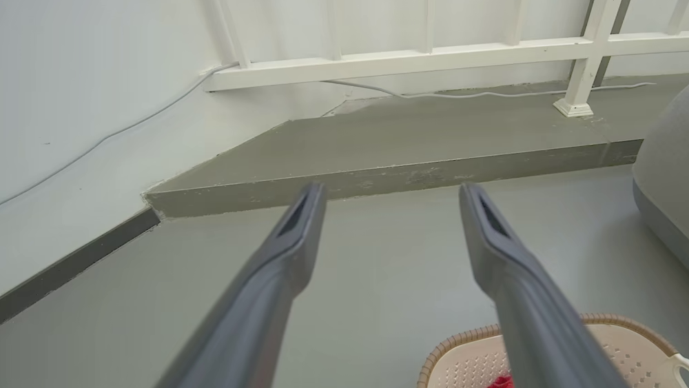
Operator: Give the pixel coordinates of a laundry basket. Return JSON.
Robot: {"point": [464, 368]}
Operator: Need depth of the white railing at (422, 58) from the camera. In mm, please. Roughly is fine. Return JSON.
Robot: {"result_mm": 654}
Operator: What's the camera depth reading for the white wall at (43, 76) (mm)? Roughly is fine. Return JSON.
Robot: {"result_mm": 501}
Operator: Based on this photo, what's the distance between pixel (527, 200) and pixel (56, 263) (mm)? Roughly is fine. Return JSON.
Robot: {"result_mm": 885}
